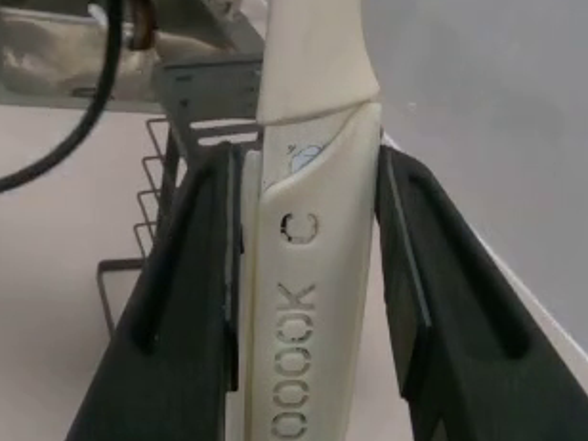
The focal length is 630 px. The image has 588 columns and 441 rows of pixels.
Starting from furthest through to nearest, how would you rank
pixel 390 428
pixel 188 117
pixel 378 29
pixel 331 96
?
pixel 378 29 → pixel 390 428 → pixel 188 117 → pixel 331 96

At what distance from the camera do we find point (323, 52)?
4.10 inches

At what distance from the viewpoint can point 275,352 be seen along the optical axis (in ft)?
0.382

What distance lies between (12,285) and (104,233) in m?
0.107

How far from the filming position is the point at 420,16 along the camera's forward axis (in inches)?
33.10

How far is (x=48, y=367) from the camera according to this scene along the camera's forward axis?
0.447 metres

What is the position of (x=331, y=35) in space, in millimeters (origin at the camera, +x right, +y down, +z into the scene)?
(6, -31, 104)

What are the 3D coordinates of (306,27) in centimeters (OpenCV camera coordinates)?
(0.2, -3.2, 10.3)

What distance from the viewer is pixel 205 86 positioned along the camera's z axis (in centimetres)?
39.9

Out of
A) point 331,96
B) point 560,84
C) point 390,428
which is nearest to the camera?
point 331,96

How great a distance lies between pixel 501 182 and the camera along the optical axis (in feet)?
2.387

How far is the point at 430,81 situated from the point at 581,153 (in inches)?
9.61

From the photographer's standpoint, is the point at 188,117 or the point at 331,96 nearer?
the point at 331,96

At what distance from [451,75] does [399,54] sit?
4.28 inches

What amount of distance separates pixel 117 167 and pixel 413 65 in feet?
1.401

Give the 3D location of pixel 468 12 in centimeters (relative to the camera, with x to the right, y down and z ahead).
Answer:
(21.4, -25.6, 76.7)

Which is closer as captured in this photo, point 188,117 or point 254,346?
point 254,346

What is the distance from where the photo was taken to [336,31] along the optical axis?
10.4 centimetres

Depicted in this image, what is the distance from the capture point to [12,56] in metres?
0.784

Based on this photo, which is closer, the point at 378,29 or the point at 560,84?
the point at 560,84

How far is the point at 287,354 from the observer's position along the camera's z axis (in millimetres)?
117

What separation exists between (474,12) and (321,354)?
730 millimetres

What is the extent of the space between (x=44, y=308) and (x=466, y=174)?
512 mm
